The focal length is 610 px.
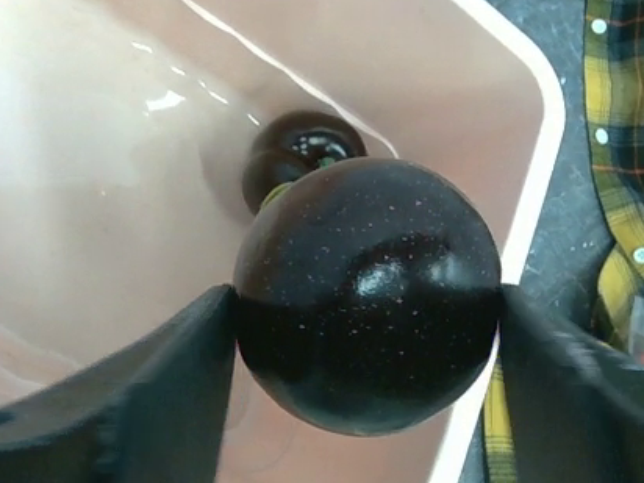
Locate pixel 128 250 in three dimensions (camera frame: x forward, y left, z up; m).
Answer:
(0.306, 0.093, -0.004)

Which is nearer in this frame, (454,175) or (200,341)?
(200,341)

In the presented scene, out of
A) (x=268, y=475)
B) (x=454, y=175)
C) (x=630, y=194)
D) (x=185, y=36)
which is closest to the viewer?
(x=268, y=475)

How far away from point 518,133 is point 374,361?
0.160 metres

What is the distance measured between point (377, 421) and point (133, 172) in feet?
0.727

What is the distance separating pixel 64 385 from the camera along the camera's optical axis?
9.4 cm

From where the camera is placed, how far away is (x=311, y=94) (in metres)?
0.317

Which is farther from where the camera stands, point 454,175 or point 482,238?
point 454,175

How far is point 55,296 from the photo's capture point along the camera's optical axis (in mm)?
291

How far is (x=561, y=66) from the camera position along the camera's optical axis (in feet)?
1.536

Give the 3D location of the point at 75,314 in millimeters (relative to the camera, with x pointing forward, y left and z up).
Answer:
(293, 113, -34)

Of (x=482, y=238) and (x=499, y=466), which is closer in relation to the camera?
(x=482, y=238)

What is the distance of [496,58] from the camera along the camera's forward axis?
24.8cm

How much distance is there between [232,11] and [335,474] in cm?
21.2

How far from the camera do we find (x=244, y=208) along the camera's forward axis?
0.334 meters

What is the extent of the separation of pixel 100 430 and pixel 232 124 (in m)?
0.276

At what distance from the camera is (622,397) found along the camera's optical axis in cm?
7.9

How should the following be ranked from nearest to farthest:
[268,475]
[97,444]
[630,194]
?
1. [97,444]
2. [268,475]
3. [630,194]

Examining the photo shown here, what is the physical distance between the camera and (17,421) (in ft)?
0.259

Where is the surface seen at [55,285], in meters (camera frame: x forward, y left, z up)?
(0.292, 0.122, -0.020)

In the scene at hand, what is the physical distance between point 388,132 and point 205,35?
0.347 ft

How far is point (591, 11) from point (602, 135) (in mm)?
113

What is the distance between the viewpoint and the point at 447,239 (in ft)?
0.421
